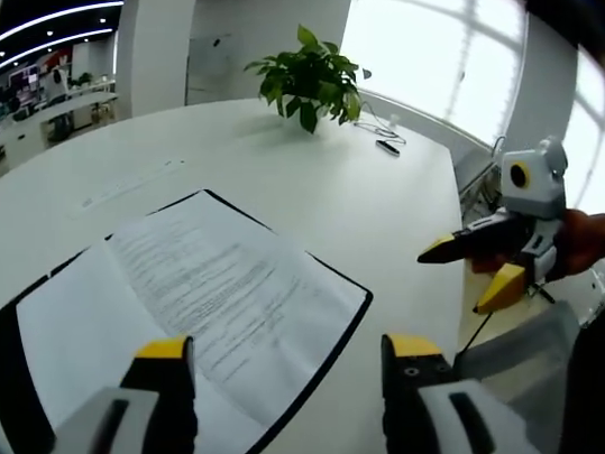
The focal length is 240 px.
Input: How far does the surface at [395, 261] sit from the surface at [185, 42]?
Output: 3059 mm
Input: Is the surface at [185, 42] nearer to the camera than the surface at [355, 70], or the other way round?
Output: the surface at [355, 70]
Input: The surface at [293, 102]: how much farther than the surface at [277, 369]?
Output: 491 mm
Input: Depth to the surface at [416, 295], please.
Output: 295 mm
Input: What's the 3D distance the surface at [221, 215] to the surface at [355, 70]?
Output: 669 mm
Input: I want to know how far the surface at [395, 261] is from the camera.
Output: 343 mm
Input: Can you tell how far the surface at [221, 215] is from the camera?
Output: 333 mm
